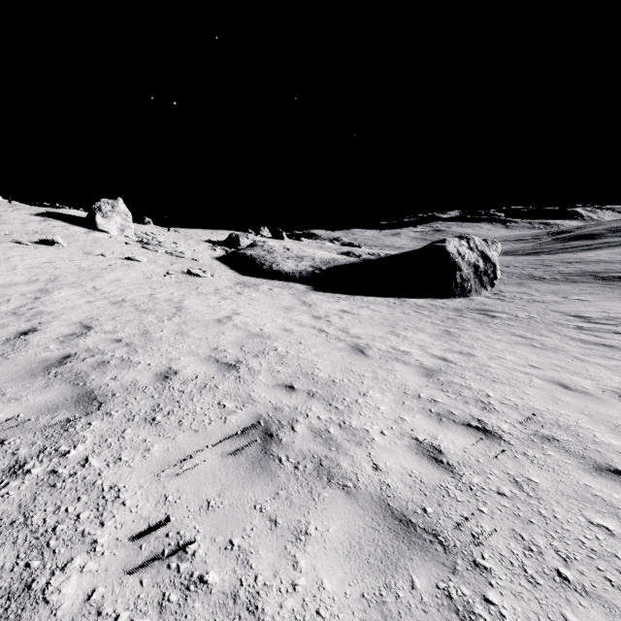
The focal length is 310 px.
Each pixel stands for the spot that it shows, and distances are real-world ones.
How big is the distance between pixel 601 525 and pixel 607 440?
1938mm

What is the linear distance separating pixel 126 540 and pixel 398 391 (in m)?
4.06

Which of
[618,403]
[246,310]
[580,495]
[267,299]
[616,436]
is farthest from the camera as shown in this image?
[267,299]

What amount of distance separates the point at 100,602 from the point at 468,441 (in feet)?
12.5

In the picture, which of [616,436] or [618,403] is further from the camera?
[618,403]

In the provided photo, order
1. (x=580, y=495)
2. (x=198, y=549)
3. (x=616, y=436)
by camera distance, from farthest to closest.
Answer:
(x=616, y=436) → (x=580, y=495) → (x=198, y=549)

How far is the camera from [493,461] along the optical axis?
3525mm

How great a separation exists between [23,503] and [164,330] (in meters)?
5.38

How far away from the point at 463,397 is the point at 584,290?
28.2 meters

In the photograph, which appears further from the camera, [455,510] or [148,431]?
[148,431]

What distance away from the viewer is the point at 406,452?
3.57m

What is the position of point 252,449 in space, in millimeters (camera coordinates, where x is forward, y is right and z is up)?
(3424, -637, -1535)

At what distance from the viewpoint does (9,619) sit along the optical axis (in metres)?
1.77

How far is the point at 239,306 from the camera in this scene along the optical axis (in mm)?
11914

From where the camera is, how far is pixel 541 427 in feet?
14.2

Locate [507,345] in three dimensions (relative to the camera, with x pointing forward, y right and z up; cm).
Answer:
(914, 581, -104)

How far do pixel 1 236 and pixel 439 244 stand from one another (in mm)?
28815

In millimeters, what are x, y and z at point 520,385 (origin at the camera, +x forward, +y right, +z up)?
(5809, 3930, -1407)

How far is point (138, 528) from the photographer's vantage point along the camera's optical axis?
7.84 ft

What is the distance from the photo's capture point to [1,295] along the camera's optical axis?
377 inches

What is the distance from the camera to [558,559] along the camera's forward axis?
7.84ft

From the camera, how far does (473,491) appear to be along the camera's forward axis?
9.97ft

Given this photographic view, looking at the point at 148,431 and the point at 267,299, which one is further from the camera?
the point at 267,299
